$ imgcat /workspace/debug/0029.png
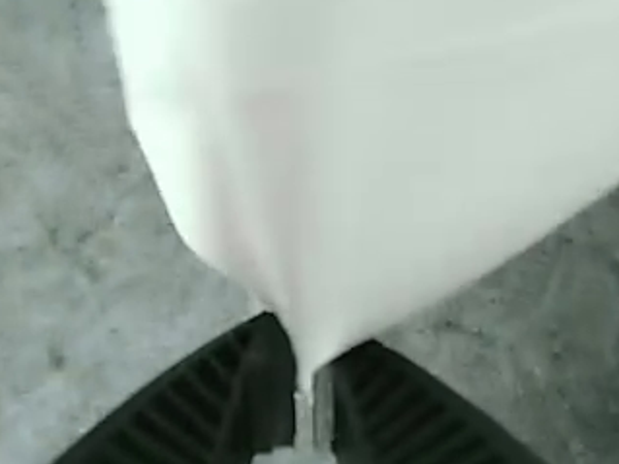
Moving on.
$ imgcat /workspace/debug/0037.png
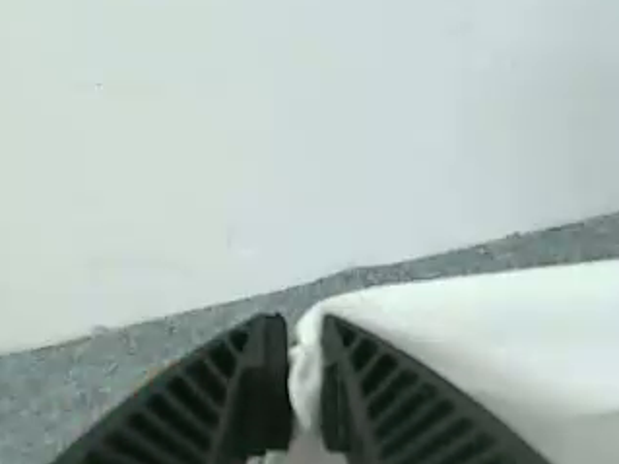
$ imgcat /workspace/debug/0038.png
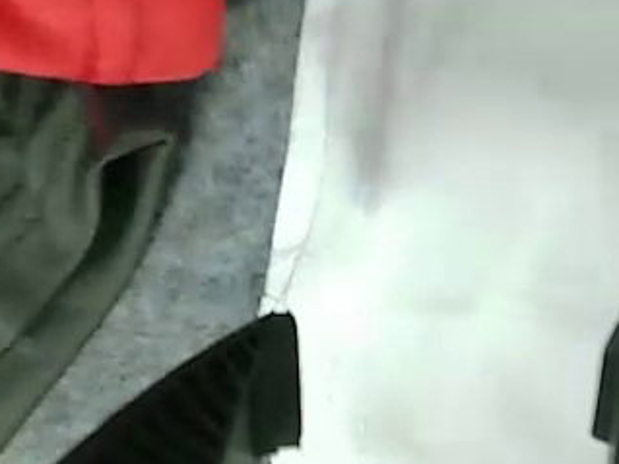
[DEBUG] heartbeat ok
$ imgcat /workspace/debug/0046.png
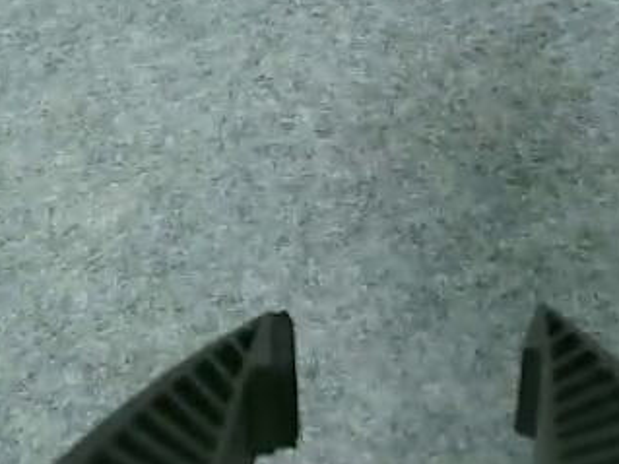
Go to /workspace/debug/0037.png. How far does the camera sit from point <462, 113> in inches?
19.2

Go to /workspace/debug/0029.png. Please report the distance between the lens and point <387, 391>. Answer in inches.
4.6

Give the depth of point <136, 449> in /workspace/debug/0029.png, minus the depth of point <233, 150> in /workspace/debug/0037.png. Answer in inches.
-15.9

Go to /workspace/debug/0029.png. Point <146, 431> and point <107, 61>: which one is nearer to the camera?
point <146, 431>

